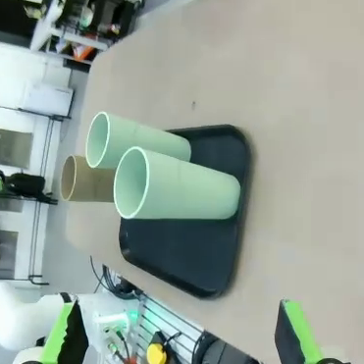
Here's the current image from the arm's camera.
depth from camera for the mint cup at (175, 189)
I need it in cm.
roughly 41.2 cm
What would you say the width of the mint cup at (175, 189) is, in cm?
roughly 7.4 cm
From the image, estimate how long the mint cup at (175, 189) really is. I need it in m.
roughly 0.172 m
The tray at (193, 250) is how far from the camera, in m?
roughly 0.564 m
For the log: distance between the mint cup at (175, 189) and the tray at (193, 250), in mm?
roughly 177 mm
